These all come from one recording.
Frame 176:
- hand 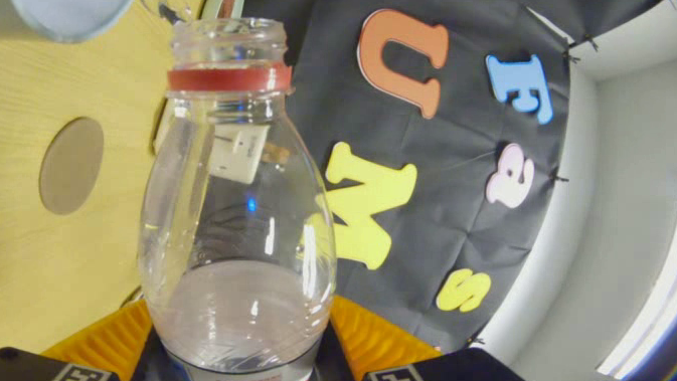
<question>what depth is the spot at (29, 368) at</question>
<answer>46 mm</answer>
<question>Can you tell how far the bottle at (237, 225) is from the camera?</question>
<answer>82 mm</answer>
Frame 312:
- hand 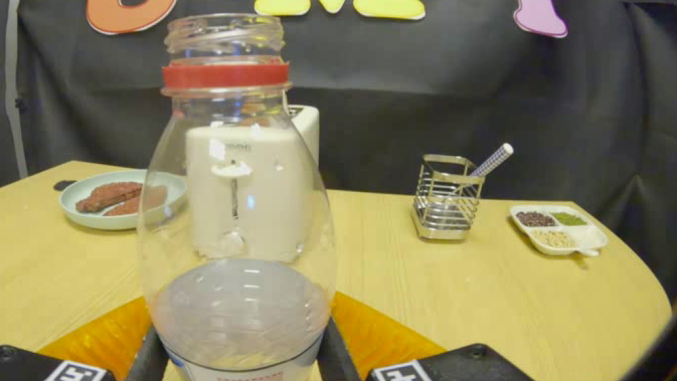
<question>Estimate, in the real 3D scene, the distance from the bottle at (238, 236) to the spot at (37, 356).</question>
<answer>76 mm</answer>
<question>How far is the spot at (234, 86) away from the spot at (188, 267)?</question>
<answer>57 mm</answer>
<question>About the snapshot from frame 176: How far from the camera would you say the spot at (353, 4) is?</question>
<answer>829 mm</answer>
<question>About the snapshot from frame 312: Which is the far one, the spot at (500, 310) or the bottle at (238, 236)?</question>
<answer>the spot at (500, 310)</answer>
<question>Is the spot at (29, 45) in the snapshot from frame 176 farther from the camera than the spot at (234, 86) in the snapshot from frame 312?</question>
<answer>yes</answer>
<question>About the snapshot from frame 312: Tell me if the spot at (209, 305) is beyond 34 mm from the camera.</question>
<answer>yes</answer>
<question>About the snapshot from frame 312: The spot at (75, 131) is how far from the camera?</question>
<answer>659 mm</answer>
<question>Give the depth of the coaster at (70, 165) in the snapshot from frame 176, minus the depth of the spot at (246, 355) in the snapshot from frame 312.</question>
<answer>137 mm</answer>
